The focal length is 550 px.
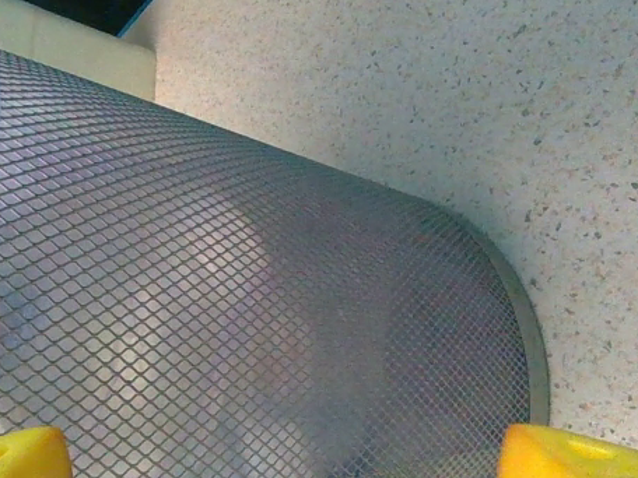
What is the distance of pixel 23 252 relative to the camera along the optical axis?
12.4 centimetres

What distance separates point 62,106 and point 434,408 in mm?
162

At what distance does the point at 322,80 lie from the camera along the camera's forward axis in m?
0.41

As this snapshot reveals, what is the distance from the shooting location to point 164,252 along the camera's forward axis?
150 mm

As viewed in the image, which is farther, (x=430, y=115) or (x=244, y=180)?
(x=430, y=115)

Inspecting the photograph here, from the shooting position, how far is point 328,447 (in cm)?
16.9

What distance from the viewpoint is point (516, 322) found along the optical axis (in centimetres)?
25.0

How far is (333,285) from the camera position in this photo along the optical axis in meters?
0.19

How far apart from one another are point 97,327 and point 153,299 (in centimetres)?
1.7

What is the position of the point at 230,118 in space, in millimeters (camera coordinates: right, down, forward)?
(-85, -115, 520)

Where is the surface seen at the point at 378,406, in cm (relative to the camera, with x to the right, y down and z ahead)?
(2.0, 5.7, 18.6)

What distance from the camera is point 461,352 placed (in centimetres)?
21.9

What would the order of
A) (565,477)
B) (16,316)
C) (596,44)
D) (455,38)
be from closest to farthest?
1. (565,477)
2. (16,316)
3. (596,44)
4. (455,38)

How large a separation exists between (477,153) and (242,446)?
0.686 feet

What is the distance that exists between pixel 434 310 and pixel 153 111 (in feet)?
0.43

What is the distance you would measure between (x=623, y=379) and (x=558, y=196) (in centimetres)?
8.4

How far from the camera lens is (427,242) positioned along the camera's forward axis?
243 mm

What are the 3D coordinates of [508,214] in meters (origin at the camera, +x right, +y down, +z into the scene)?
(0.093, -0.012, 0.279)

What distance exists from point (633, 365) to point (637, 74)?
12.1cm

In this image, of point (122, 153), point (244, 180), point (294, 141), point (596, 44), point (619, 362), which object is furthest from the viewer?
point (294, 141)

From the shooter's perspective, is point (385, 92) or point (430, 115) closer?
point (430, 115)

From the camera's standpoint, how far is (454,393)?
0.21m

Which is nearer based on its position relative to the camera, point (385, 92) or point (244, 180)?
point (244, 180)
